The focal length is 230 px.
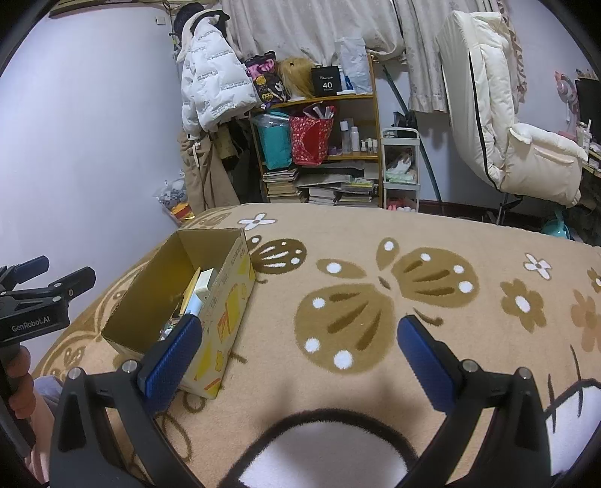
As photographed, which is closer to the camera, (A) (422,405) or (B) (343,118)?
(A) (422,405)

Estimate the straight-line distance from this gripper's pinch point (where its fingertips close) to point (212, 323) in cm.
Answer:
17.1

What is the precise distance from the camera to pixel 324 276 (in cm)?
40.4

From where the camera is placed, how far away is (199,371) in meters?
0.215

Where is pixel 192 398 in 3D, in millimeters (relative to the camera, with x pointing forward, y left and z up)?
(238, 142, -198)

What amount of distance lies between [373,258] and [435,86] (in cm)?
105.3

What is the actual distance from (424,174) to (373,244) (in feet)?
3.653

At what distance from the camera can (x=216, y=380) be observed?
25.1cm

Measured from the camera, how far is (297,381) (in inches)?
10.02

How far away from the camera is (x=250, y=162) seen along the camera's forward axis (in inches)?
54.15

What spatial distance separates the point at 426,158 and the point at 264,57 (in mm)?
1095

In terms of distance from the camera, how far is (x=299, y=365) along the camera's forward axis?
273mm

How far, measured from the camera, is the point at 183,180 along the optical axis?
4.307 feet

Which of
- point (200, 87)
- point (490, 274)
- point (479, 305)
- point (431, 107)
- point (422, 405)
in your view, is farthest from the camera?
point (431, 107)

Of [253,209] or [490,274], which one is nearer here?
[490,274]

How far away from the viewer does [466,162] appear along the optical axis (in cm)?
79.3

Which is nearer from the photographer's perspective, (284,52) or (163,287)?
(163,287)

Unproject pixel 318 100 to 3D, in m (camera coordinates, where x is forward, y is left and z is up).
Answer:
(0.965, -0.096, 0.729)

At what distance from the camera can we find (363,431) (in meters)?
0.187

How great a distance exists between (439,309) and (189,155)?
134.4 cm

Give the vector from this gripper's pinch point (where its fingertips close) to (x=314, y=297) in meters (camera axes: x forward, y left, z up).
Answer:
(0.238, -0.024, -0.040)

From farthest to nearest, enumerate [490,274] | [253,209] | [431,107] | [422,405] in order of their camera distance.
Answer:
[431,107] > [253,209] > [490,274] > [422,405]

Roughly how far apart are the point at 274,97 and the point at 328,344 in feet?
4.005

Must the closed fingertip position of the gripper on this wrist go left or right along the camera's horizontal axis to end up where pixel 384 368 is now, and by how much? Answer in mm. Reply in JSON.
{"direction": "right", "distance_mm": 104}

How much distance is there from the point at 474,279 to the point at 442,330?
13.4cm

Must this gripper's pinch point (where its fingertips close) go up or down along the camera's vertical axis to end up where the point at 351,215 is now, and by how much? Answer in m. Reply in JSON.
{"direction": "up", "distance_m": 0.123}

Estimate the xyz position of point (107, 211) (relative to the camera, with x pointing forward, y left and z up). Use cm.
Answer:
(95.8, 107.8, 21.6)
